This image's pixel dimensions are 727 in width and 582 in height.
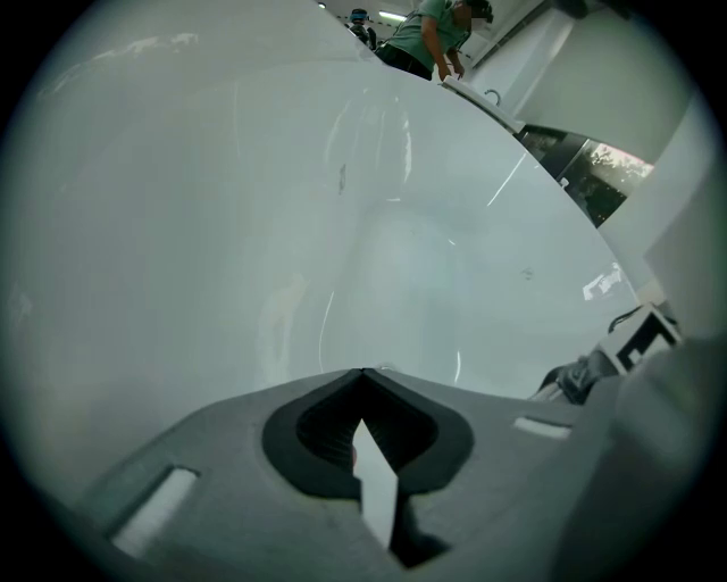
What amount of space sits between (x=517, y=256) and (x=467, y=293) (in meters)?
0.18

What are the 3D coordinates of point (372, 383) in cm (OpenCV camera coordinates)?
(0.4, 5.4, 9.0)

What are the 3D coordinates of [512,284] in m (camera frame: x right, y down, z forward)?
(0.391, -0.009, 0.369)

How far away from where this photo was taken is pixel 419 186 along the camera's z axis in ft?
1.95

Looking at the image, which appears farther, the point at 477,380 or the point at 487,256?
the point at 487,256

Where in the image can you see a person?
(429, 32)

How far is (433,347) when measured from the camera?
38.6cm

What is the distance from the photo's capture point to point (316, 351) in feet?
0.95

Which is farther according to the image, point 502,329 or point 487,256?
point 487,256

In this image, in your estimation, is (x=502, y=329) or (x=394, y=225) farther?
(x=394, y=225)

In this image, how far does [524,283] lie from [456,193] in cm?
42.1

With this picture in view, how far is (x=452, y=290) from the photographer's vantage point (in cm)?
48.6

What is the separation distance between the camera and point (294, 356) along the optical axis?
0.26 m

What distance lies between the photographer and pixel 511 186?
1.439ft

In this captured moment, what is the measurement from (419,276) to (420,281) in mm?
17

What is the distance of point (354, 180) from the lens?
0.38m

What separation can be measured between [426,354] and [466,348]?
10.6cm

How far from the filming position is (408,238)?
0.57 m
